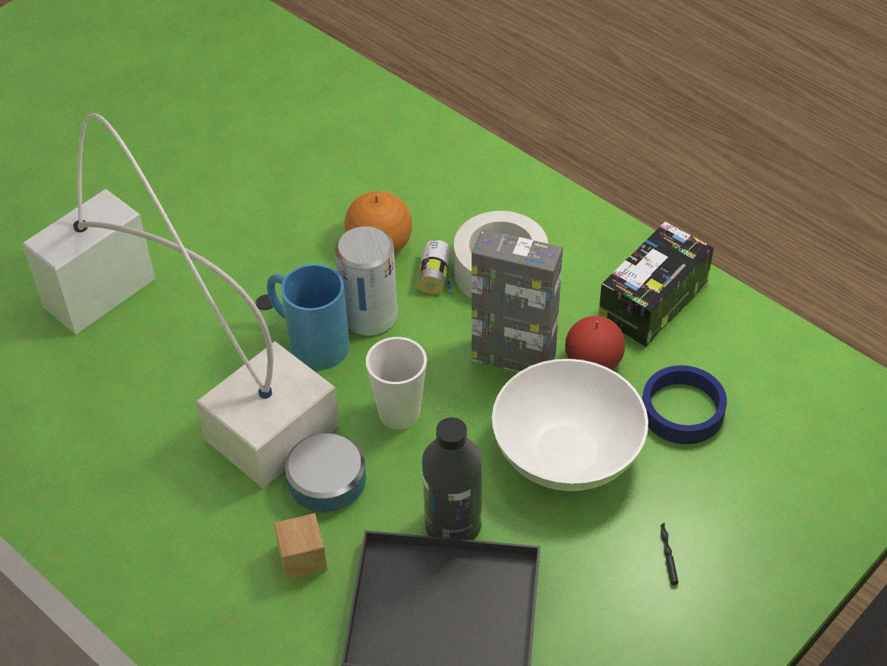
If I'm looking through this camera, how far away is the can at (367, 279)? Answer in a sentence.
Answer: The distance from the camera to the can at (367, 279) comes out to 1.7 m.
The spot at pixel (205, 206) or the spot at pixel (480, 556): which one is nearer the camera? Answer in a sentence.
Answer: Of the spot at pixel (205, 206) and the spot at pixel (480, 556), the camera is closer to the spot at pixel (480, 556).
Distance of the cube at (300, 546) from the lens? Answer in a sentence.
Answer: The distance from the camera to the cube at (300, 546) comes out to 1.5 m.
How long would a straight line from the cube at (300, 546) to the can at (367, 279) be? Answer in a sentence.
Answer: As the crow flies, the cube at (300, 546) to the can at (367, 279) is 0.3 m.
How far off is the spot at pixel (518, 502) from whoever took this picture? Answer in a sentence.
Answer: The spot at pixel (518, 502) lies at roughly 1.6 m from the camera.
Depth of the mug at (313, 326) from the viewer? Answer in a sentence.
Answer: The image puts the mug at (313, 326) at a depth of 1.6 m.
Depth reading at the spot at pixel (457, 630)? Answer in a sentence.
Answer: The z-distance from the camera to the spot at pixel (457, 630) is 1.5 m.
